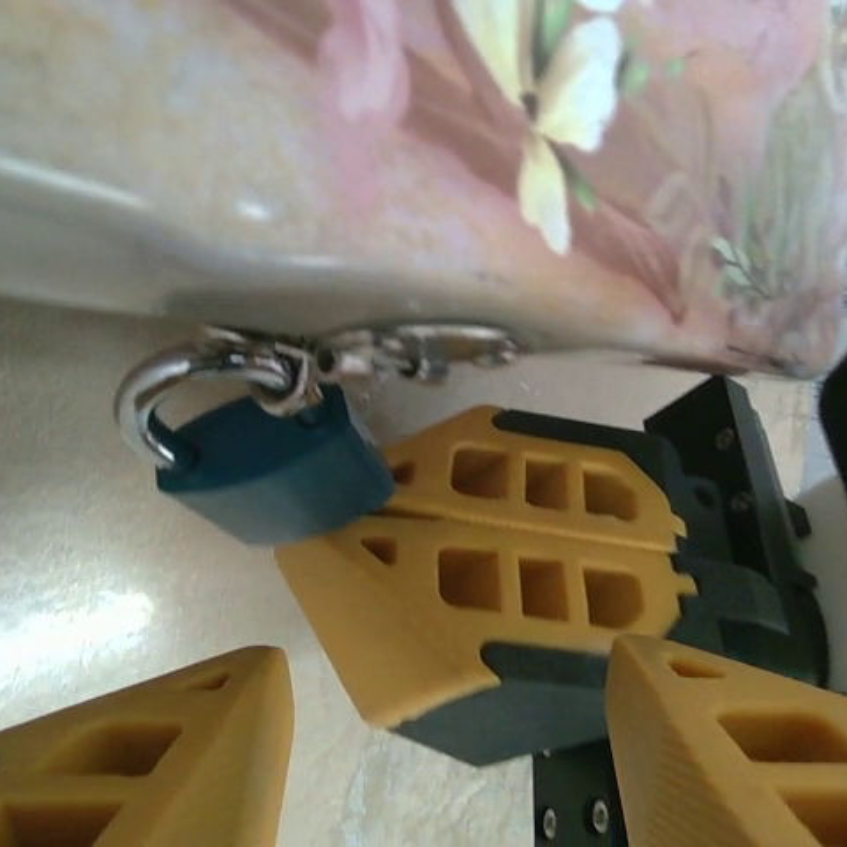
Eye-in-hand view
Are you pointing at the padlock closely enough that the miss is under 15 mm? Reply YES or NO.
Answer:
NO.
The padlock is how far from the camera? Roughly is fine.
Answer:
About 81 mm.
